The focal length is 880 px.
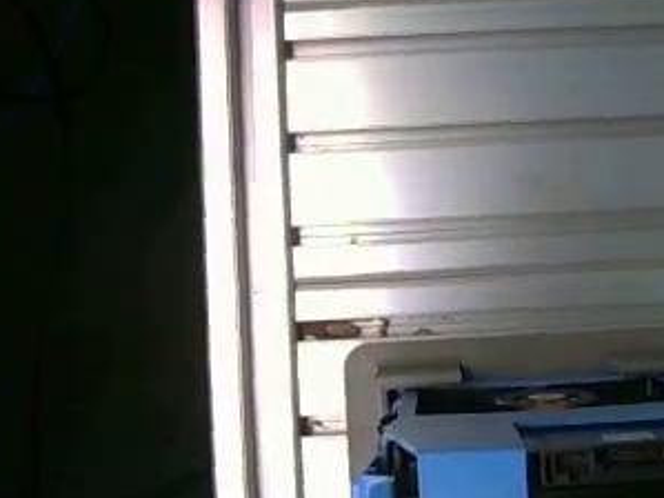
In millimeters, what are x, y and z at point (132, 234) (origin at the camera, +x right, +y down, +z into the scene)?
(-270, -21, 1247)

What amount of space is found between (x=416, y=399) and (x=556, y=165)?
12.4cm

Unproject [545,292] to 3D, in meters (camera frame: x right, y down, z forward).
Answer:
(0.090, 0.018, 0.364)

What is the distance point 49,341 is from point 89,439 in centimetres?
14.4

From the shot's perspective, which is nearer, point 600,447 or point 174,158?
point 600,447

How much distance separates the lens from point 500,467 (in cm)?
20.9

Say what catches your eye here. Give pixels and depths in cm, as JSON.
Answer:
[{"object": "ribbed aluminium desk", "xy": [618, 18], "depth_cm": 36.3}]

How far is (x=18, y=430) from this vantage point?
4.125ft

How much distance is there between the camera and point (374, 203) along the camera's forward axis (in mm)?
374

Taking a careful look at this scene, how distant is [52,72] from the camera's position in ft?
4.148

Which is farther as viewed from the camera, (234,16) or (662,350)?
(234,16)

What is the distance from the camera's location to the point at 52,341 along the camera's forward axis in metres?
1.254

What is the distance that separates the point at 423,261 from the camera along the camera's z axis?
37.1 centimetres

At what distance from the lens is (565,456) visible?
0.211m

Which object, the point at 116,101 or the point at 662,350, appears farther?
the point at 116,101

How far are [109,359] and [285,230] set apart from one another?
3.040ft

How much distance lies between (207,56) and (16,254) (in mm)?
960

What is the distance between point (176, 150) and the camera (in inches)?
48.97
